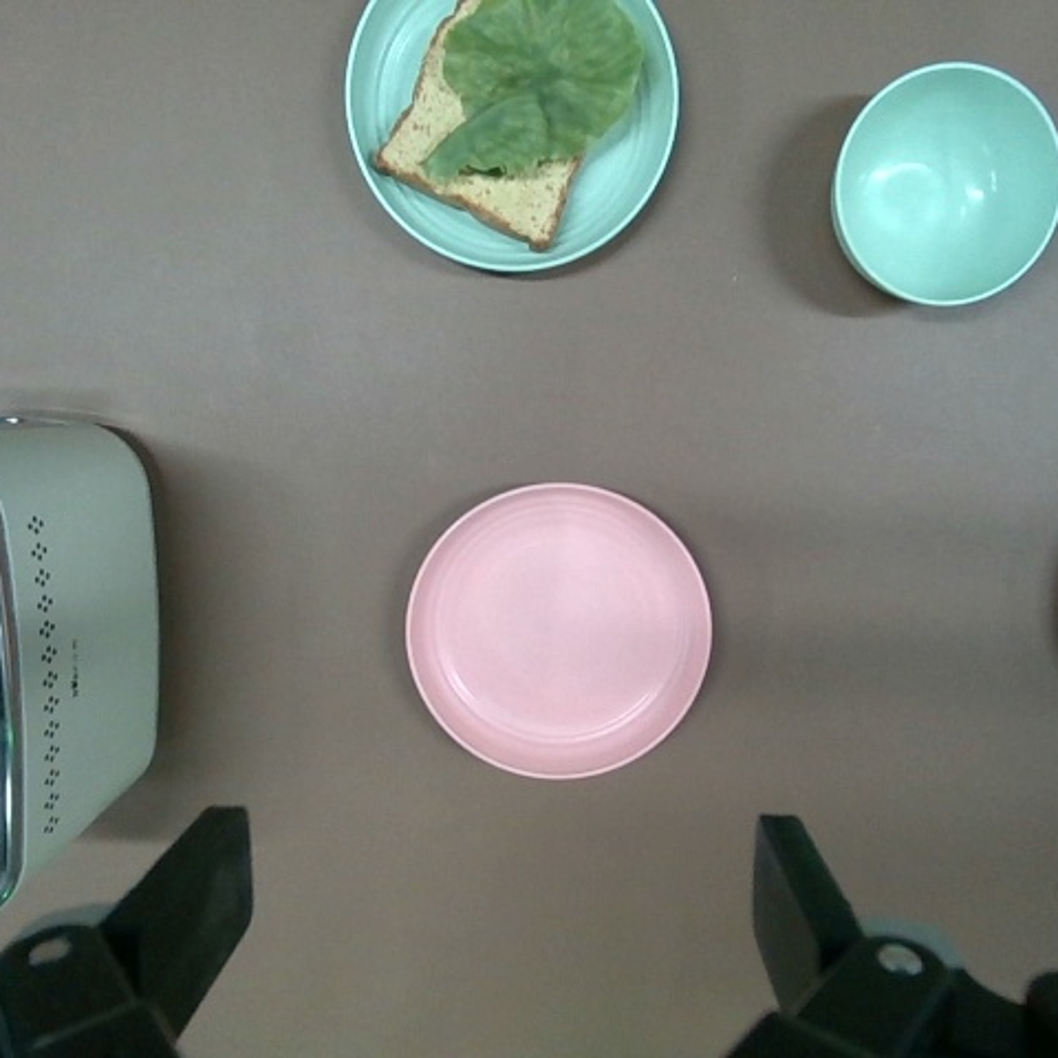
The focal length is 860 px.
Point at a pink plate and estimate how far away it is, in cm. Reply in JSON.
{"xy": [558, 629], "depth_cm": 57.9}
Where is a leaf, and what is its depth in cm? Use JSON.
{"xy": [543, 71], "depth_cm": 50.2}
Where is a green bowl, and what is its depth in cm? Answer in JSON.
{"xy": [951, 175], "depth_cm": 53.0}
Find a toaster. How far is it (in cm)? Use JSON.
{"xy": [1, 530], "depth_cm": 39.7}
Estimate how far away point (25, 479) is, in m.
0.424
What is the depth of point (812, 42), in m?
0.530
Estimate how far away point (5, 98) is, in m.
0.525
